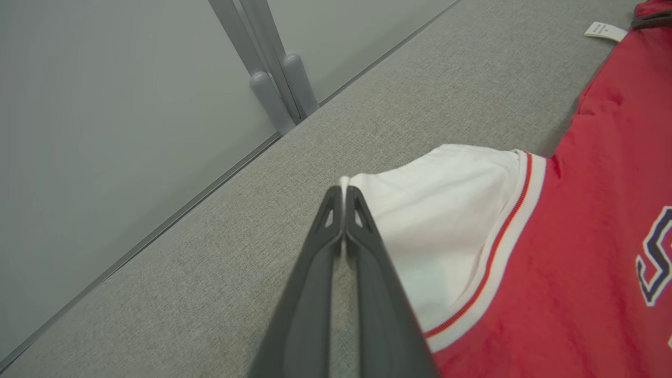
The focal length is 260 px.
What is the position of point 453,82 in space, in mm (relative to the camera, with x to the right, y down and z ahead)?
(117, -97, 251)

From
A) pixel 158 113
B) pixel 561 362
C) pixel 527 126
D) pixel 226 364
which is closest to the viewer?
pixel 561 362

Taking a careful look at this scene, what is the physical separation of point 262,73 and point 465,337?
46.6 cm

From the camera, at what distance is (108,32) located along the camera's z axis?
0.288 m

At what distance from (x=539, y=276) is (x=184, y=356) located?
0.236m

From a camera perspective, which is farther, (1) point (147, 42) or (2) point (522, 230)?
(1) point (147, 42)

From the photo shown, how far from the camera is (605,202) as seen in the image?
16.5 cm

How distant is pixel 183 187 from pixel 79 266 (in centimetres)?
23.8

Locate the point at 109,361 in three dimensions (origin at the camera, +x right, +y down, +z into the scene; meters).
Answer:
(-0.162, 0.131, 0.174)

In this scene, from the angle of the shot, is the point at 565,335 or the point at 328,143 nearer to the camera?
the point at 565,335

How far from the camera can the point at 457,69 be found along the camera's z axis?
10.21 inches

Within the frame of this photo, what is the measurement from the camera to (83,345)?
18.5 cm

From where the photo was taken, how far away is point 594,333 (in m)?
0.137

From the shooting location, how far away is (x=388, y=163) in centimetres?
21.3

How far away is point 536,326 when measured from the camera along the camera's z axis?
0.142m

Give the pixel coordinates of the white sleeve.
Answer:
[435, 209]

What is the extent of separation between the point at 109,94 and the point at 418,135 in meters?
0.395

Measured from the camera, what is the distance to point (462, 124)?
22.2cm
